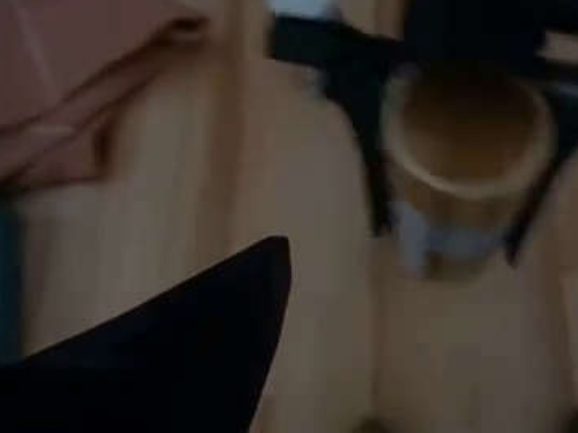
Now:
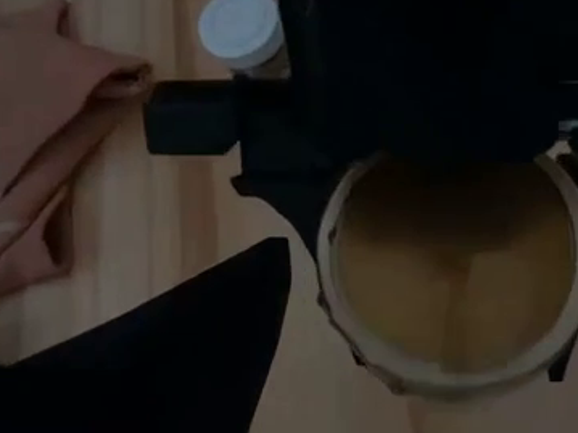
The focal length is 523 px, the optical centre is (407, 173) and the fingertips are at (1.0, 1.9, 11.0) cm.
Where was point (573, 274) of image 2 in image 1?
[530, 139]
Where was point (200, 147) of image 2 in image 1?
[313, 58]
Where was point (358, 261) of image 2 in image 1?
[410, 126]
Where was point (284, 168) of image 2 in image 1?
[358, 80]
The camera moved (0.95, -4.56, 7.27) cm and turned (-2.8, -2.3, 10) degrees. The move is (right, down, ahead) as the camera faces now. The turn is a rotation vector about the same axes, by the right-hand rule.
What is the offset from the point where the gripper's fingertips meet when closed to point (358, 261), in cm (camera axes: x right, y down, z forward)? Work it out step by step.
In image 1: (410, 126)
Lens distortion: small
With the camera's turn undone = (410, 126) rotated by (2.8, 2.3, -10) degrees = (420, 99)
Shift in y = 99 - 261 = -162 px
Pixels from centre = 99 - 173 = -74 px
Depth = (focal length * move down - pixels from centre * move ahead) / shift = (523 * (-4.56) - (-74) * 7.27) / (-162) = (-2384.88 - (-537.98)) / (-162) = -1846.9 / (-162) = 11.4 cm
Right of the camera = (x - centre x) * depth / focal length = (358 - 407) * 11.4 / 523 = -1.1 cm
Down from the camera = (y - centre y) * depth / focal length = (261 - 173) * 11.4 / 523 = 1.9 cm
Offset = (right, down, depth) - fingertips = (-1.1, 1.9, 11.4) - (1.0, 1.9, 11.0) = (-2.1, 0.0, 0.4) cm
Between the fingers? maybe
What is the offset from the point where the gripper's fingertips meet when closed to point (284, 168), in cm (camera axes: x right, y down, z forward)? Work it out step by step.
In image 1: (358, 80)
Lens distortion: small
With the camera's turn undone = (358, 80) rotated by (2.8, 2.3, -10) degrees = (361, 62)
Shift in y = 62 - 168 = -106 px
Pixels from centre = 62 - 173 = -111 px
Depth = (focal length * move down - pixels from centre * move ahead) / shift = (523 * (-4.56) - (-111) * 7.27) / (-106) = (-2384.88 - (-806.97)) / (-106) = -1577.91 / (-106) = 14.9 cm
Right of the camera = (x - centre x) * depth / focal length = (284 - 407) * 14.9 / 523 = -3.5 cm
Down from the camera = (y - centre y) * depth / focal length = (168 - 173) * 14.9 / 523 = -0.1 cm
Offset = (right, down, depth) - fingertips = (-3.5, -0.1, 14.9) - (1.0, 1.9, 11.0) = (-4.5, -2.0, 3.9) cm
Between the fingers? no
